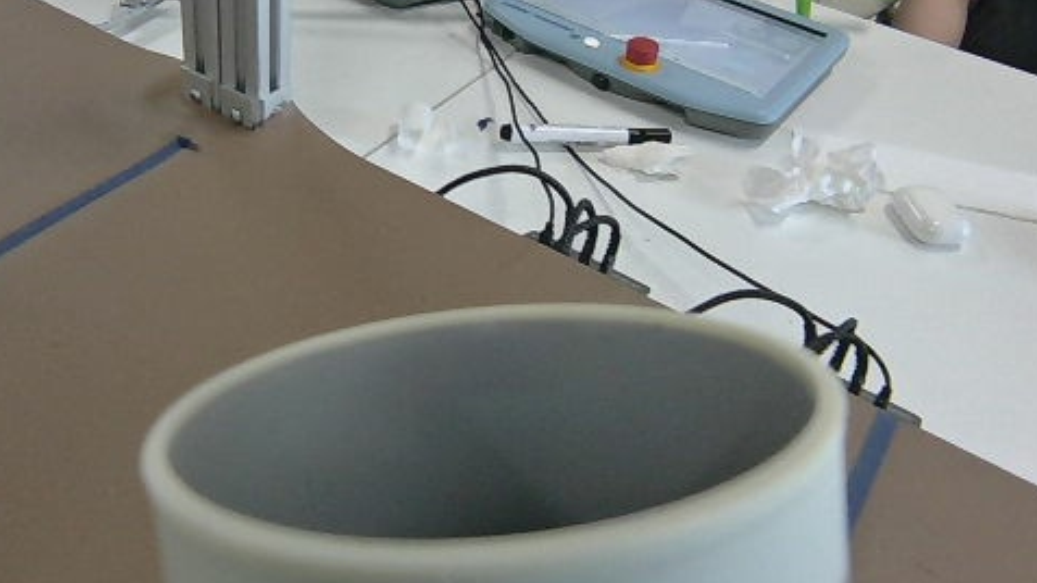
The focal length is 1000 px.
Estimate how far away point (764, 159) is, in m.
0.830
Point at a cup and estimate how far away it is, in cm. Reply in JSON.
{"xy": [570, 503], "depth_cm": 16.1}
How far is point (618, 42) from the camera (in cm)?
91.4
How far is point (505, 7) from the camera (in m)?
0.952
